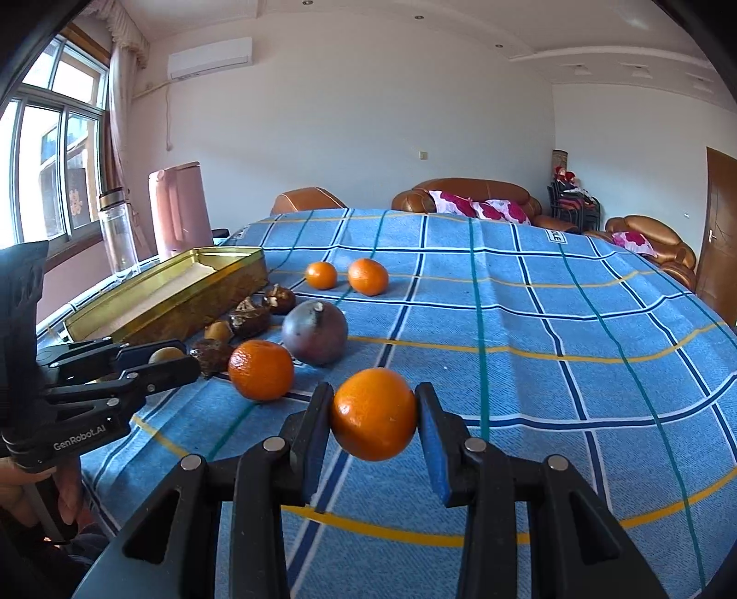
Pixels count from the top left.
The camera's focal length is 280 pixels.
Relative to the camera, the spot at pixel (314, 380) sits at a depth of 8.0 in.
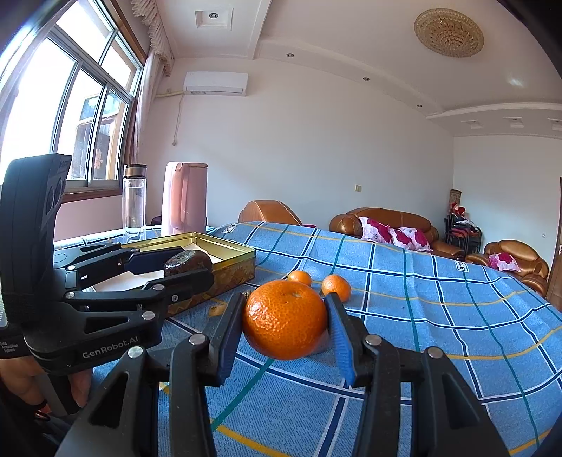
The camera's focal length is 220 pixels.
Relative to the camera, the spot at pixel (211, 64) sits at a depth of 78.1 in.
